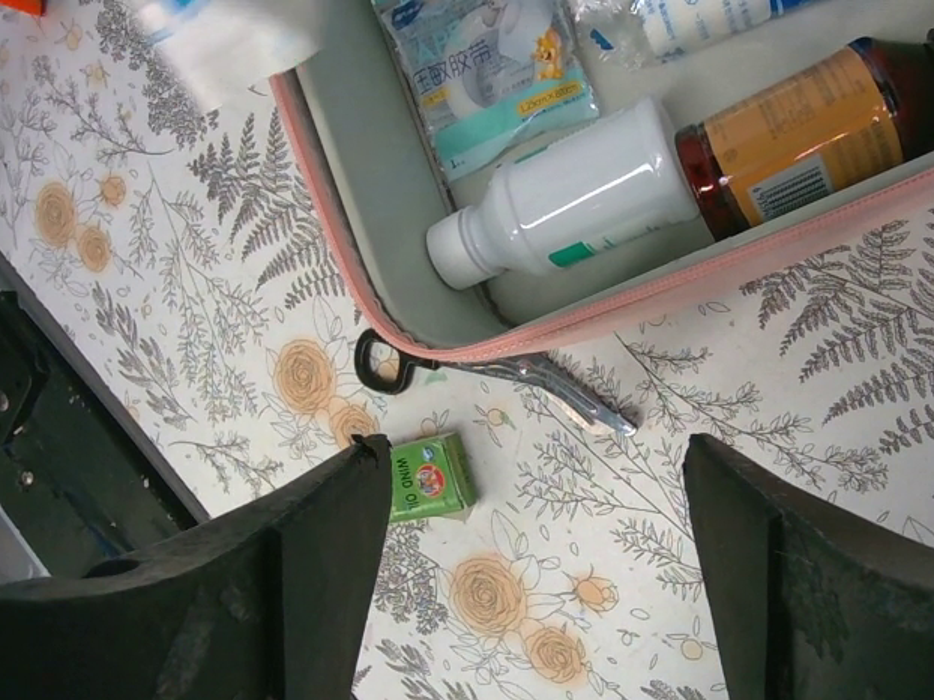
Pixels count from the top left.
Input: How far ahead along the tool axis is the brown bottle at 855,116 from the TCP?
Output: Along the gripper's pointing direction, the brown bottle at 855,116 lies ahead of the fingertips by 9.5 centimetres.
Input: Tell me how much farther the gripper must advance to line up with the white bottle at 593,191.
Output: Only counting the approach direction, the white bottle at 593,191 is forward of the fingertip plane by 10.6 centimetres.
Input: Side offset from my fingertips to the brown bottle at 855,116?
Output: The left/right gap between the gripper fingers and the brown bottle at 855,116 measures 9.2 centimetres to the right.
